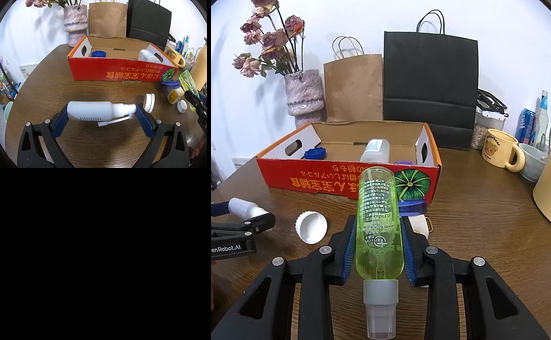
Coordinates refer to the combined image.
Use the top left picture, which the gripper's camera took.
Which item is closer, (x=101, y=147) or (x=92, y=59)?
(x=101, y=147)

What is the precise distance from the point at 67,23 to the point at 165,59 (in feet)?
1.482

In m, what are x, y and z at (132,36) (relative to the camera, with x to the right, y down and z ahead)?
(0.151, -0.231, 0.336)

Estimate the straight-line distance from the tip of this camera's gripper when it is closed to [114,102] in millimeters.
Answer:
43

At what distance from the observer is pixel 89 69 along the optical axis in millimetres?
176

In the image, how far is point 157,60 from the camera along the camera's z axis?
0.183 meters

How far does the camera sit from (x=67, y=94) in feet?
0.567

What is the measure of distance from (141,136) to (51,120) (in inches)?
5.77

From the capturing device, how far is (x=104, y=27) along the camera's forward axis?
1.150ft

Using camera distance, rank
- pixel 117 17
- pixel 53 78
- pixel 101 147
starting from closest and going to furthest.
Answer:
pixel 101 147
pixel 53 78
pixel 117 17

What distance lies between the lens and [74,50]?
18.5 centimetres

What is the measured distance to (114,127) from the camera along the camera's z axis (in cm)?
12.6

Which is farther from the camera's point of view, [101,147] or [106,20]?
[106,20]

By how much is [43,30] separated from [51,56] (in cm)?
31.3

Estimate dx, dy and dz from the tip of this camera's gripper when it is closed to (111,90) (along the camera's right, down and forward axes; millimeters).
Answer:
(21, -14, 57)

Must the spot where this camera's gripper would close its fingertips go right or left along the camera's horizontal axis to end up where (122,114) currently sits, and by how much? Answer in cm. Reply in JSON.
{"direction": "right", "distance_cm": 2.6}

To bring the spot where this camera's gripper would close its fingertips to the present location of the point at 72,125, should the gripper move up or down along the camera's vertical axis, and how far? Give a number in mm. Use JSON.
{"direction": "down", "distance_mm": 46}

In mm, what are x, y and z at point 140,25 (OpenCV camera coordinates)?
(190, -281, 291)

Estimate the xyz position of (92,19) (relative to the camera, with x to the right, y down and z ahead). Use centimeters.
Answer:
(-5.7, -33.8, 33.1)

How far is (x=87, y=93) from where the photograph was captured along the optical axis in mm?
178

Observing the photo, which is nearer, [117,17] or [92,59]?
[92,59]

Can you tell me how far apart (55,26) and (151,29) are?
591mm

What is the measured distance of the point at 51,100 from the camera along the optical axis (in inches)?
6.18

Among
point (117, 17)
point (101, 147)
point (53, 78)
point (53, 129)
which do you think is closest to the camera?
point (53, 129)

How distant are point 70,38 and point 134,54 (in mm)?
340

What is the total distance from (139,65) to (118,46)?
0.229m

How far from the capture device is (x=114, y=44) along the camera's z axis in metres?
0.345
